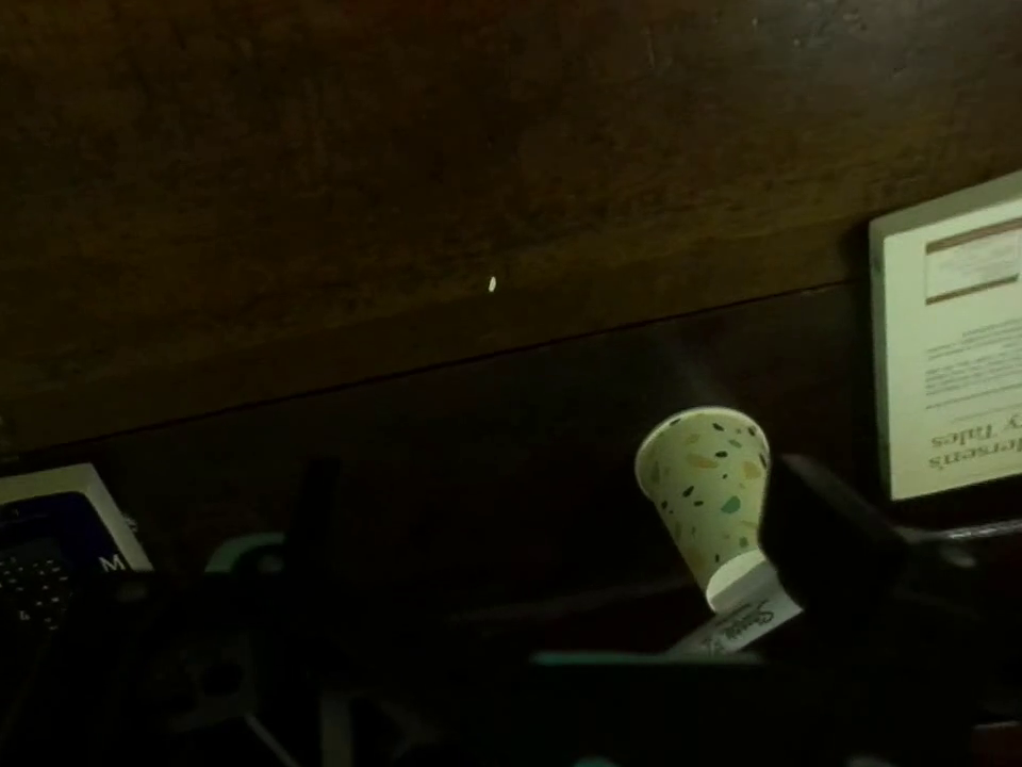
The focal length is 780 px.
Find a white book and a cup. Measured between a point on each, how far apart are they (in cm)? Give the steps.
White book: at (984, 251), depth ≈ 41.0 cm
Cup: at (704, 451), depth ≈ 47.0 cm
Difference across the image ≈ 16.6 cm
Depth difference = 47.0 − 41.0 = 6.0 cm
Distance = √(difference across the image² + depth difference²) = √(16.6² + 6.0²) = 17.7 cm
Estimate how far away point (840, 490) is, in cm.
13.9
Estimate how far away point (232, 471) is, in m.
0.527
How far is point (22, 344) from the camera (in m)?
0.485
